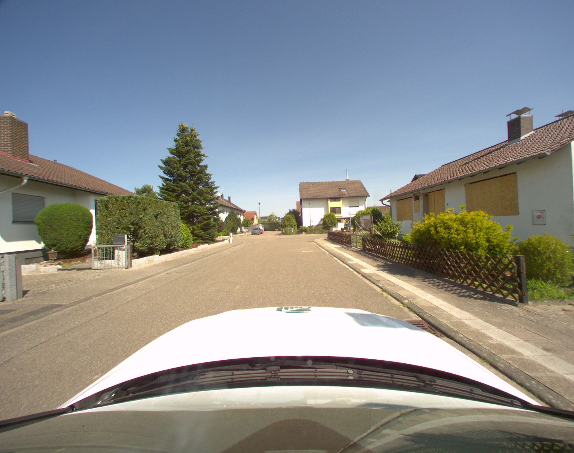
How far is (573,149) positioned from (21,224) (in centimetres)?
2047

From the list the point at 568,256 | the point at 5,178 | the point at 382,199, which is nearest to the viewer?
the point at 568,256

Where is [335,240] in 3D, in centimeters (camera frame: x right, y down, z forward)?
(384, 131, 1845)

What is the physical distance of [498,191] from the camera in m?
8.86

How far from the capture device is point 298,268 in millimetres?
7426

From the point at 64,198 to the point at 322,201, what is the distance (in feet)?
120

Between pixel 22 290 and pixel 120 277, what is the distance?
192 cm

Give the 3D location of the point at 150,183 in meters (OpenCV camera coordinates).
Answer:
(-14.78, -4.32, 22.60)

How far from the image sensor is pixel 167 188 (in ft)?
57.5

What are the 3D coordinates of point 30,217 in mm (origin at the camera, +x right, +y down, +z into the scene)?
(-11674, -347, 9605)

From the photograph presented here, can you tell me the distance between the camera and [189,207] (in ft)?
53.9

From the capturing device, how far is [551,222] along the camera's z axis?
7.12m

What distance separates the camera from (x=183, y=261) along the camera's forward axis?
32.4 ft

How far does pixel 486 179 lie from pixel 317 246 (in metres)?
9.26

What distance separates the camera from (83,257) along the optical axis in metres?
9.75

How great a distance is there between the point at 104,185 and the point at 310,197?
31810 mm

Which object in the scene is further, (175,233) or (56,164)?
(56,164)

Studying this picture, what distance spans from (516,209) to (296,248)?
33.5ft

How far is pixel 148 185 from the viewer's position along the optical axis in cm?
2232

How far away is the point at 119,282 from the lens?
619 centimetres

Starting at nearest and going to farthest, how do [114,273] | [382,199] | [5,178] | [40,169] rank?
[114,273], [5,178], [40,169], [382,199]

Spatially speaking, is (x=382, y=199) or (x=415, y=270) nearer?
(x=415, y=270)

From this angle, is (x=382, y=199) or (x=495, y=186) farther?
(x=382, y=199)
